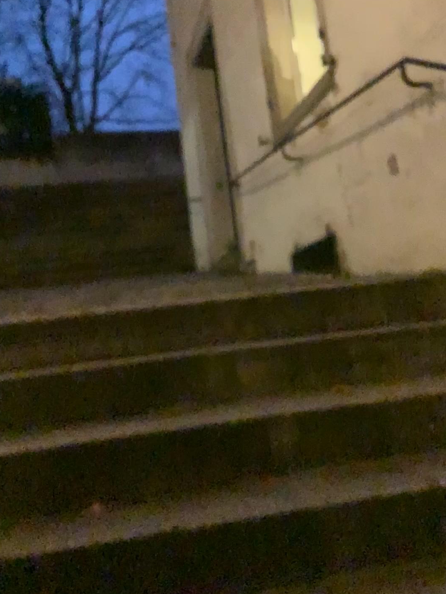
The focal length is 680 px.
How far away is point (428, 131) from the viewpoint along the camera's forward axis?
2677mm

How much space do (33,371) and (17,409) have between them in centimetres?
18

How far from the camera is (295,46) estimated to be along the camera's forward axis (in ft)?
15.5

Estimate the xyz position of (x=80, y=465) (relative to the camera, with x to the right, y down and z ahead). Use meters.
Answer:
(-0.35, 0.42, 1.72)

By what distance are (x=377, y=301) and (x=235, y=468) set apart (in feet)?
3.19

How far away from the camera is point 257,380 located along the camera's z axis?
2052 millimetres

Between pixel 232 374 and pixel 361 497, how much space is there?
638 mm

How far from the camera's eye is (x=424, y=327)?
228 cm

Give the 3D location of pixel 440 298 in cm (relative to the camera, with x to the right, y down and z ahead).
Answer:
(81, 1, 251)

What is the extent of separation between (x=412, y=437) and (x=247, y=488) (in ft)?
1.50

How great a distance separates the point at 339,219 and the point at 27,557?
103 inches

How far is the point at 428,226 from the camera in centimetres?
277

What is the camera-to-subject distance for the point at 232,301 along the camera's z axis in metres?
2.50

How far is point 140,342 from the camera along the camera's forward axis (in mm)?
2269

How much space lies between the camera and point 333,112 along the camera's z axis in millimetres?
3589

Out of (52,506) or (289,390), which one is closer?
(52,506)

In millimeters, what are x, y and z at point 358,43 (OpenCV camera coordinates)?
(649, -1218, 3189)

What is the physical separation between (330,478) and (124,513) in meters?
0.50

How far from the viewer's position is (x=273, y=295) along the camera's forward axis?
2506mm
